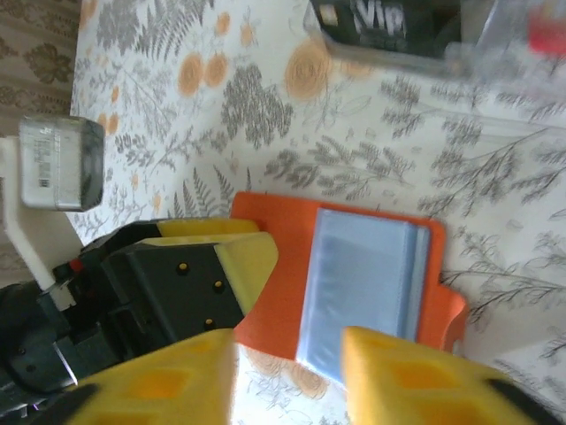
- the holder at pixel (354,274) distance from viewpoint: 0.185 metres
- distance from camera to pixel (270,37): 0.257 metres
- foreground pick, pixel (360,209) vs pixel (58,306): pixel (58,306)
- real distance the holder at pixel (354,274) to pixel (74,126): 0.151 metres
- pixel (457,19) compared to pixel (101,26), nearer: pixel (457,19)
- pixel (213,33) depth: 0.306 metres
